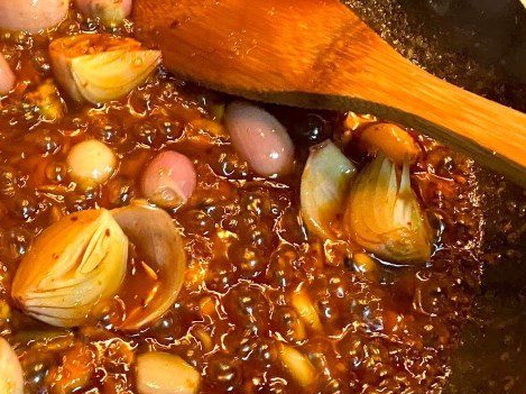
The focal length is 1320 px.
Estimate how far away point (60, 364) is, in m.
0.41
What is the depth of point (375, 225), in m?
0.45
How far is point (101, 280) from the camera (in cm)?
41.6
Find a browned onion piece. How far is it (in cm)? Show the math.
Location: (156, 256)
Opposite edges: (149, 204), (157, 319)
Apparent size = sqrt((157 - 149)^2 + (319 - 204)^2) = 115 px
Physical size: about 3.8 cm
Depth = focal length * physical size / apparent size = 1320 * 3.8 / 115 = 43.6 cm
